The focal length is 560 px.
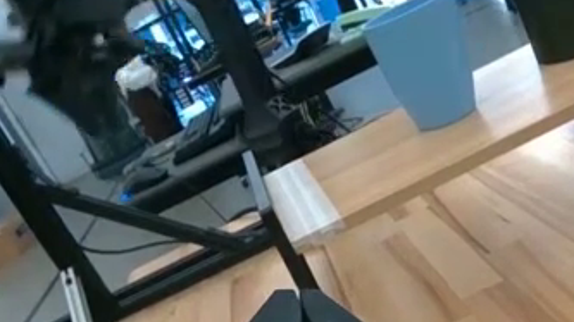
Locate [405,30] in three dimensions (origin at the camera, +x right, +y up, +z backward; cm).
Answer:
(9.4, 10.4, -46.5)

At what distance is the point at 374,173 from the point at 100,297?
1.706ft

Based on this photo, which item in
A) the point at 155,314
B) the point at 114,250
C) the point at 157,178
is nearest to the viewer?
the point at 155,314

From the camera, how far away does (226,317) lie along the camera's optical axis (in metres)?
0.672

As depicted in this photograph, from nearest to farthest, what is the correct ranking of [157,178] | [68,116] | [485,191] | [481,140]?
[481,140]
[68,116]
[485,191]
[157,178]

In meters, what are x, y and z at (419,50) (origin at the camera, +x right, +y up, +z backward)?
(0.107, 0.089, -0.472)

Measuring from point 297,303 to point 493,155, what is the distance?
1.211ft

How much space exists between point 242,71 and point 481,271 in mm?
408

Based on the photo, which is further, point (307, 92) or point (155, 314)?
point (307, 92)

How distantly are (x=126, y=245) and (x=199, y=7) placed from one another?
432 millimetres

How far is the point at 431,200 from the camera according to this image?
2.393 feet

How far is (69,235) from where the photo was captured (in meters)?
0.783

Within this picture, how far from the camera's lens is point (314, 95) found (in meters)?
1.261

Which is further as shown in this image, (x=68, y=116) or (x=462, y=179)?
(x=462, y=179)

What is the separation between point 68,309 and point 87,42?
0.503 meters

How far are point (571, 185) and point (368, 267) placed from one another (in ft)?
0.765

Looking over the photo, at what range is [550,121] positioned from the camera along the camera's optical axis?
1.412 ft

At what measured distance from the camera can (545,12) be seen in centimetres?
49.6

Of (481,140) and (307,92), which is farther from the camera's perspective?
(307,92)

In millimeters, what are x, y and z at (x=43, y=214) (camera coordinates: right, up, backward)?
(-343, -75, -761)

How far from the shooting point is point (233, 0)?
0.747 meters

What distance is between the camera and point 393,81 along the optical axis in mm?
504

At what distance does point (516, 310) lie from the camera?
18.23 inches
